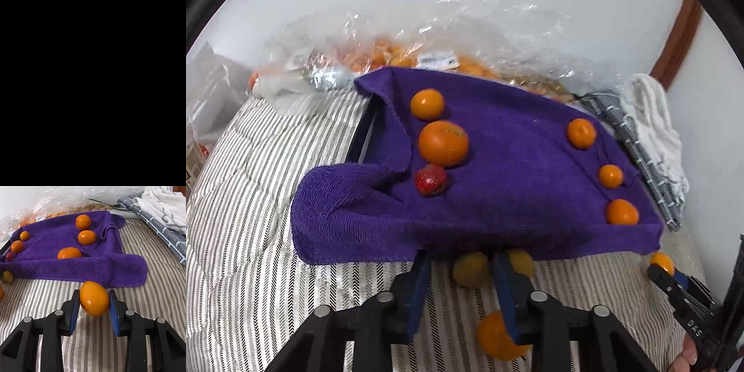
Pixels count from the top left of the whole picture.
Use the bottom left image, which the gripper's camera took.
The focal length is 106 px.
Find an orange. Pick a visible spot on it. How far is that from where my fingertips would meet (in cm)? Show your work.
Where the fingertips would meet: at (95, 294), depth ≈ 12.9 cm
Orange: at (94, 301), depth ≈ 9.6 cm
Ahead = object depth − fingertip depth = 9.6 − 12.9 = -3.3 cm
Right of the fingertips ≈ -0.1 cm
Down from the fingertips ≈ -0.3 cm
Straight-line distance = √(ahead² + right² + down²) = √((-3.3)² + (-0.1)² + (-0.3)²) = 3.3 cm
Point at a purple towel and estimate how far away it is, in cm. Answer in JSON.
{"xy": [61, 245], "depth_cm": 22.8}
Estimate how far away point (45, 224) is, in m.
0.304
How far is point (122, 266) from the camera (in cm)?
13.6
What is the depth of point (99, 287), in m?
0.107
